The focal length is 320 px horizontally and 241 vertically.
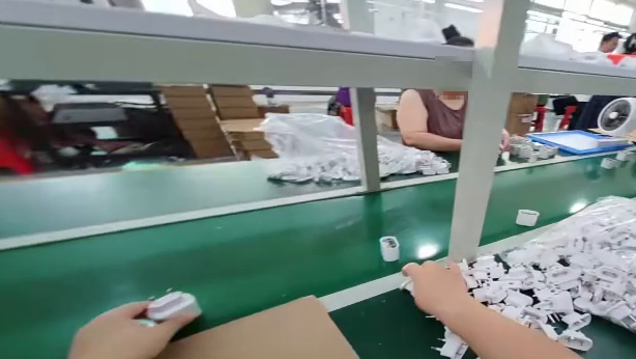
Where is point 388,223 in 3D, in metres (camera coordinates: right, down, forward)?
(0.186, 0.167, 0.994)

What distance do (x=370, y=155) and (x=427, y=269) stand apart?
1.612 feet

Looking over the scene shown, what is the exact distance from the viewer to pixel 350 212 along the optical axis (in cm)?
112.3

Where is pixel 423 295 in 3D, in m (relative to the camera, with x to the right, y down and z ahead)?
(0.124, 0.205, 0.409)

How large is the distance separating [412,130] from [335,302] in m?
1.01

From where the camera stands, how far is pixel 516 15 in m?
0.34

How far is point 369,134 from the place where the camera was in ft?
2.77

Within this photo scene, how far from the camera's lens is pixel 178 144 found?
350.7cm

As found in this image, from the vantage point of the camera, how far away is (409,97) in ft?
4.36

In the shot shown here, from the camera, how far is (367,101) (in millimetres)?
826

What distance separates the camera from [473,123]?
0.41m

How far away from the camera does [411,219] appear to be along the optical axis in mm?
1010

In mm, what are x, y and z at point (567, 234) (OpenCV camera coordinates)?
(451, 127, 500)

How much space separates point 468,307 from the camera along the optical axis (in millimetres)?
338
